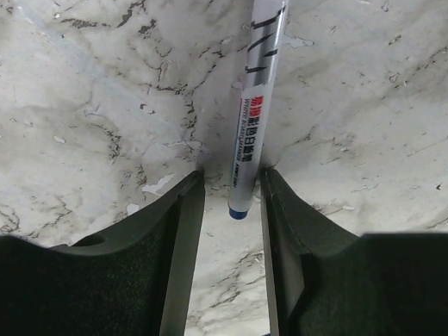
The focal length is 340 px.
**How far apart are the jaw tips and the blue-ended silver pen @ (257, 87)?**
approx. 5 cm

